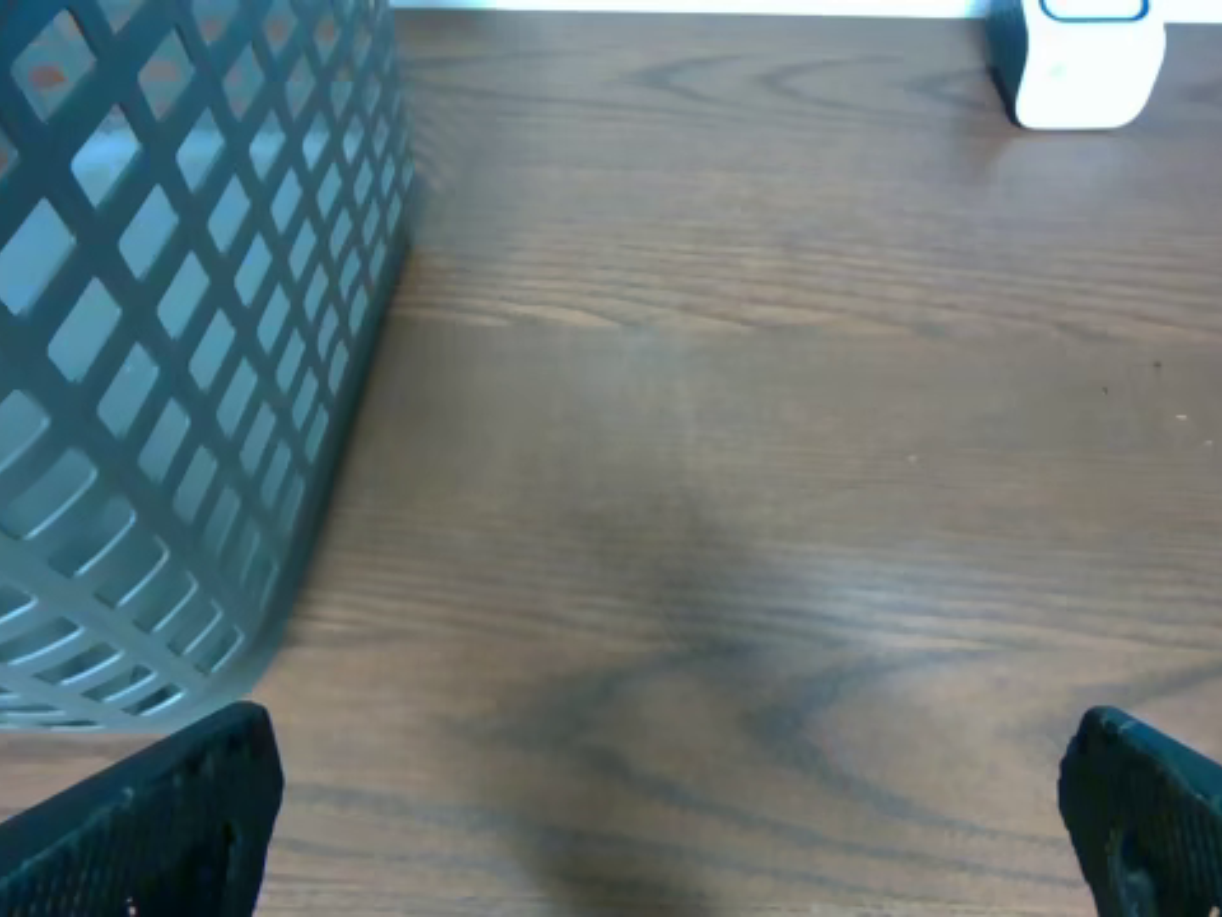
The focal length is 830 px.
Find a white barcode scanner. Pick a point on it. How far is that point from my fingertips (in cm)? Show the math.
Where the fingertips would meet: pixel (658, 752), depth ≈ 9.5 cm
White barcode scanner: pixel (1080, 49), depth ≈ 51.1 cm
Ahead = object depth − fingertip depth = 51.1 − 9.5 = 41.6 cm
Right of the fingertips ≈ 25.9 cm
Down from the fingertips ≈ -29.0 cm
Straight-line distance = √(ahead² + right² + down²) = √(41.6² + 25.9² + (-29.0)²) = 56.9 cm
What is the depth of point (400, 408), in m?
0.417
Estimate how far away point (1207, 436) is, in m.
0.412
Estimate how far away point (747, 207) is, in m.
0.510
